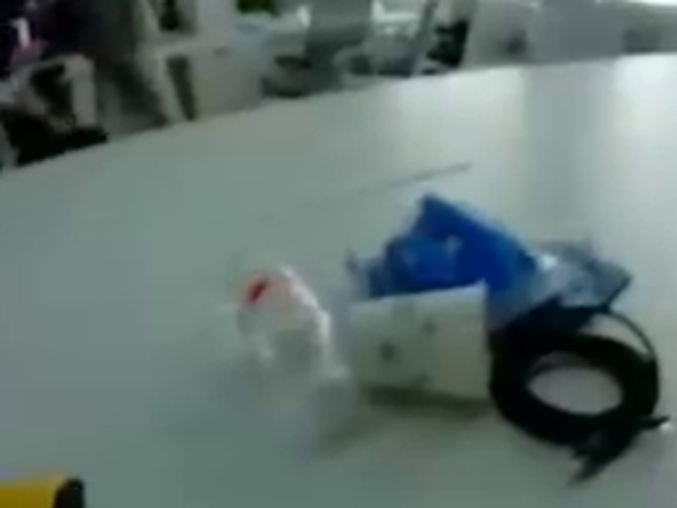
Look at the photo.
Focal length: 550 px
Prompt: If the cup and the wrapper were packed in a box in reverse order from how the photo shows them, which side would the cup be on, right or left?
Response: left

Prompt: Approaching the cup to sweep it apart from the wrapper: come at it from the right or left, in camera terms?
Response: left

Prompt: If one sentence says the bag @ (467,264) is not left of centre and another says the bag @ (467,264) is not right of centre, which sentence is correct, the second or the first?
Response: the first

